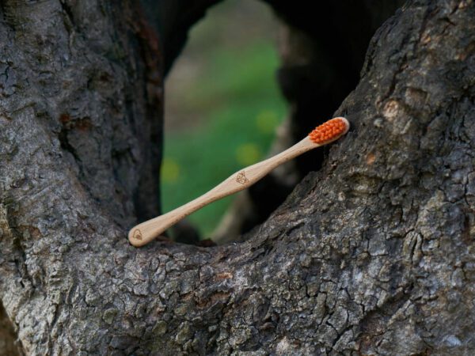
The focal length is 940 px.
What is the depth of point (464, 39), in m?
0.54
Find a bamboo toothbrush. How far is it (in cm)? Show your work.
Position in the image: (239, 180)
Opposite edges: (130, 240), (347, 122)
Span in the image = √((347 - 130)² + (240 - 122)²) = 247 px
Actual span ≈ 16.2 cm
Distance = focal length · actual span / span in the image = 940 · 16.2 / 247 = 61.7 cm
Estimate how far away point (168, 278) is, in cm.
59.9
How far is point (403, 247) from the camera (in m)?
0.56
